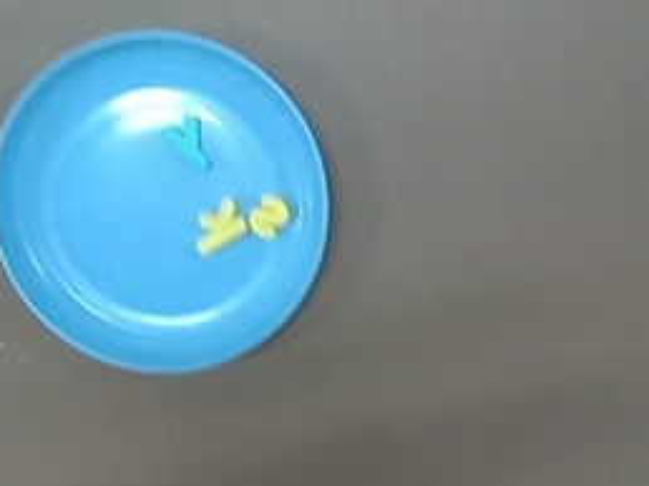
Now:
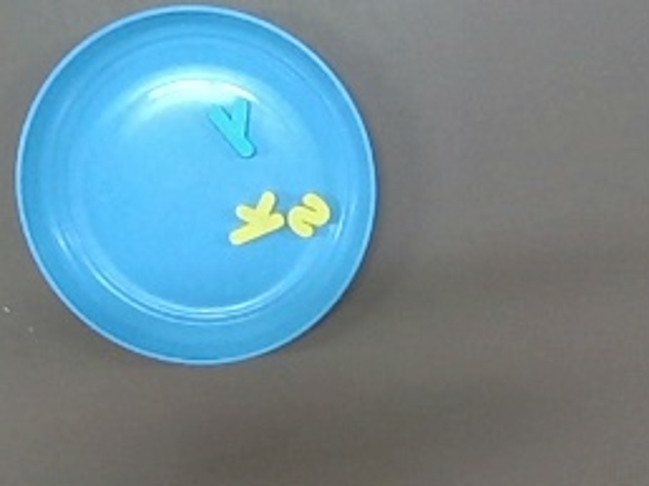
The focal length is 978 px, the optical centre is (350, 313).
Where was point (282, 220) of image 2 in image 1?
[245, 224]
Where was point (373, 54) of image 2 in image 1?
[309, 55]
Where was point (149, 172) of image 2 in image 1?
[113, 194]
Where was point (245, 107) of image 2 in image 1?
[195, 122]
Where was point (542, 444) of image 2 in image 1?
[526, 409]
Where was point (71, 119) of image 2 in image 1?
[34, 154]
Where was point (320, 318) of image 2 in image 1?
[291, 312]
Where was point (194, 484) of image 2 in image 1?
out of view
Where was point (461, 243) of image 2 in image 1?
[419, 223]
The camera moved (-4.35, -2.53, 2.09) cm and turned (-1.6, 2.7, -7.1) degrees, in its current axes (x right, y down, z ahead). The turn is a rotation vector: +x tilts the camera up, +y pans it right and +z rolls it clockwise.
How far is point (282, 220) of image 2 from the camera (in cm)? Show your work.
Same point in image 1: (245, 224)
Lens distortion: small
With the camera's turn undone = (245, 224) rotated by (1.6, -2.7, 7.1) degrees = (211, 181)
Disparity in x = 211 - 282 = -71 px
Pixels from centre = 211 - 350 = -139 px
Depth = (focal length * move right - pixels from centre * move ahead) / disparity = (978 * (-4.35) - (-139) * 2.09) / (-71) = (-4254.3 - (-290.51)) / (-71) = -3963.79 / (-71) = 55.8 cm
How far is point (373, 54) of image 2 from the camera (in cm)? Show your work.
Same point in image 1: (309, 55)
Lens distortion: small
With the camera's turn undone = (309, 55) rotated by (1.6, -2.7, 7.1) degrees = (297, 19)
Disparity in x = 297 - 373 = -76 px
Pixels from centre = 297 - 350 = -53 px
Depth = (focal length * move right - pixels from centre * move ahead) / disparity = (978 * (-4.35) - (-53) * 2.09) / (-76) = (-4254.3 - (-110.77)) / (-76) = -4143.53 / (-76) = 54.5 cm
